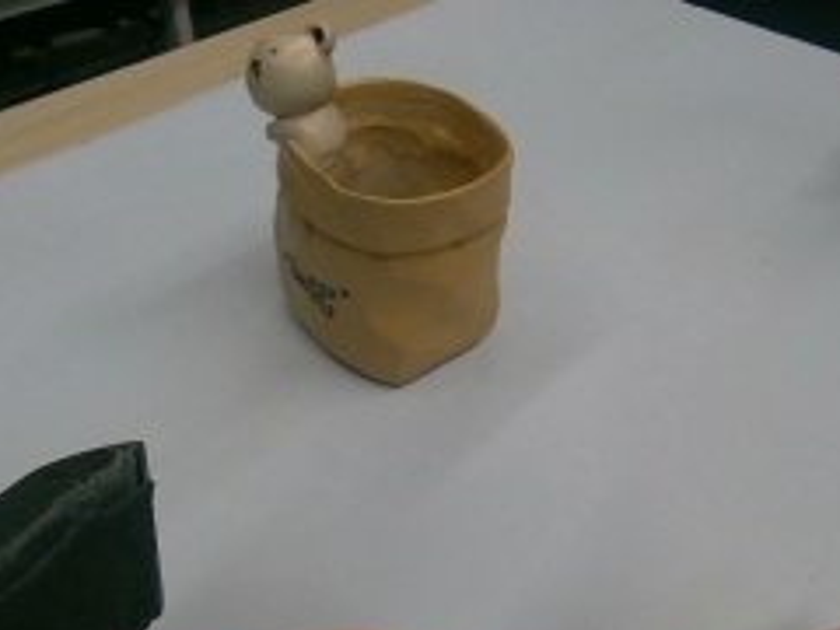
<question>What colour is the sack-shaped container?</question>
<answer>The container is yellowish tan.</answer>
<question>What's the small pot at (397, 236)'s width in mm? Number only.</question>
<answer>78</answer>
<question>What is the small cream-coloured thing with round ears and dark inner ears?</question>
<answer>It is a small animal figurine that looks like a bear or mouse.</answer>
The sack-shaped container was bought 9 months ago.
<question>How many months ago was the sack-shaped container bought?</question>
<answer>9 months ago</answer>
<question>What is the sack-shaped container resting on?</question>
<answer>a pale tabletop</answer>
